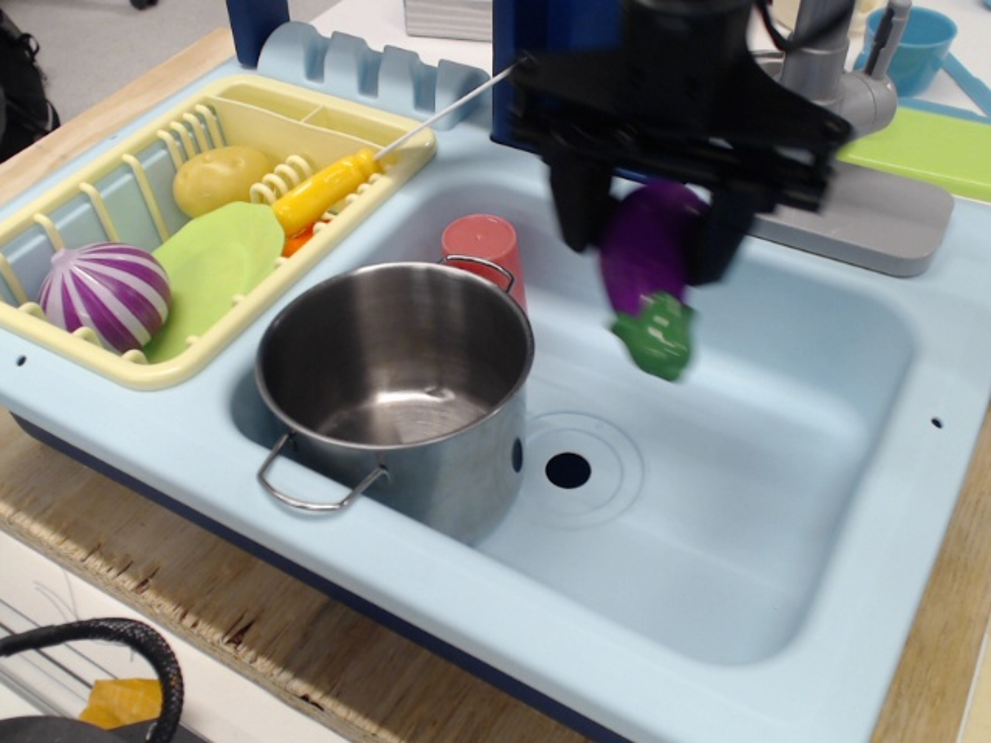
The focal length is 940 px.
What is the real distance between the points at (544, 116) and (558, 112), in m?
0.010
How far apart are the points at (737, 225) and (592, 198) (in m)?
0.050
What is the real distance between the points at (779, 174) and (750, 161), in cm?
1.1
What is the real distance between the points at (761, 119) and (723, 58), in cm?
2.6
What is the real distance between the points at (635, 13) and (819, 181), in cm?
7.8
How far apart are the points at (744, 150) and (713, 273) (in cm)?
4.6
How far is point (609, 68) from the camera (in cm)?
28.4
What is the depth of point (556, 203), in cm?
31.1
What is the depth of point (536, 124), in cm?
29.8
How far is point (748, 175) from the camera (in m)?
0.276
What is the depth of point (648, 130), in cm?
27.1
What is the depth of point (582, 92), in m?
0.279
